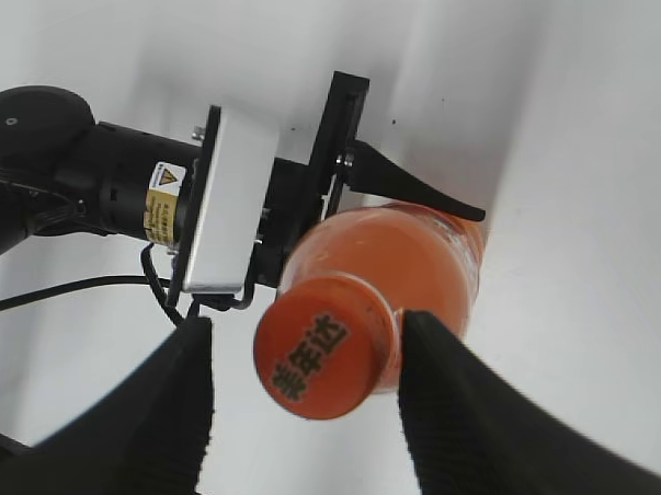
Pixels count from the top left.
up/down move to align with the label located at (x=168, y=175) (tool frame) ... 2.0 cm down
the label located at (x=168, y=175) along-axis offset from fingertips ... 20.5 cm
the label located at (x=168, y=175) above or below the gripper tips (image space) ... above
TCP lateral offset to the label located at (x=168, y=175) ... 7.7 cm left
